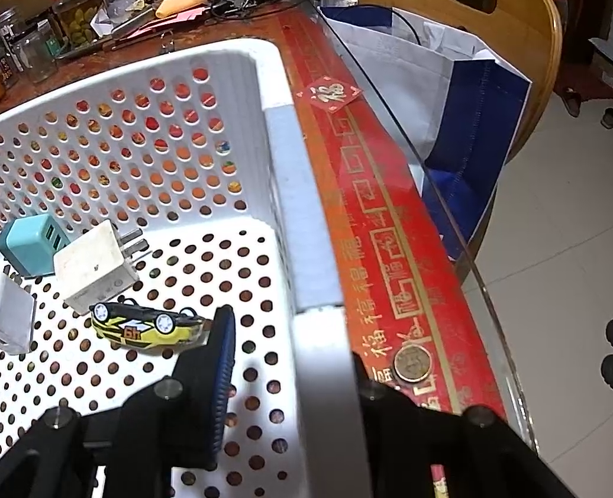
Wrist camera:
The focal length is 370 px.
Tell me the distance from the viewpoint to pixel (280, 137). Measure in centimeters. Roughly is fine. About 10 cm.
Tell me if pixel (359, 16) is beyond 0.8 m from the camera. No
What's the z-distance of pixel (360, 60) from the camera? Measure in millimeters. That's 445 mm.
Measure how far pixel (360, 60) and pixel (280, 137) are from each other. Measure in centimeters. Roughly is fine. Roughly 42 cm in a straight line.
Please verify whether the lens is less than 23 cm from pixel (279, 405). Yes
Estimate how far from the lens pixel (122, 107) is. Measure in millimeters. That's 161 mm.
